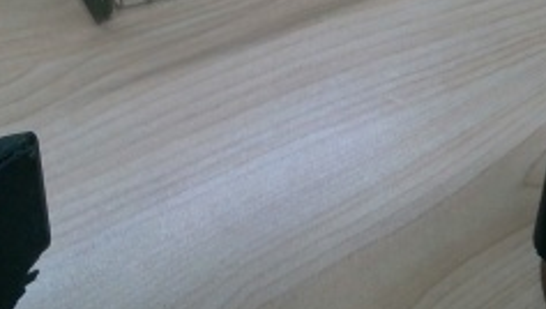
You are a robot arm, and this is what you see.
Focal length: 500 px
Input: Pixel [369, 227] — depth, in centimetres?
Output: Roughly 17.1 centimetres.
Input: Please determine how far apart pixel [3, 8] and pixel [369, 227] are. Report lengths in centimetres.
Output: Roughly 17.3 centimetres.
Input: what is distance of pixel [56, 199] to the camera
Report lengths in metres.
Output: Roughly 0.160 metres.
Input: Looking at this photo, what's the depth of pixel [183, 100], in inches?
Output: Roughly 7.4 inches.
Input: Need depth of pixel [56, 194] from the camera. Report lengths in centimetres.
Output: Roughly 16.1 centimetres.
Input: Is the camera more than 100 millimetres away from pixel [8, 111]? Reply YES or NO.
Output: YES.
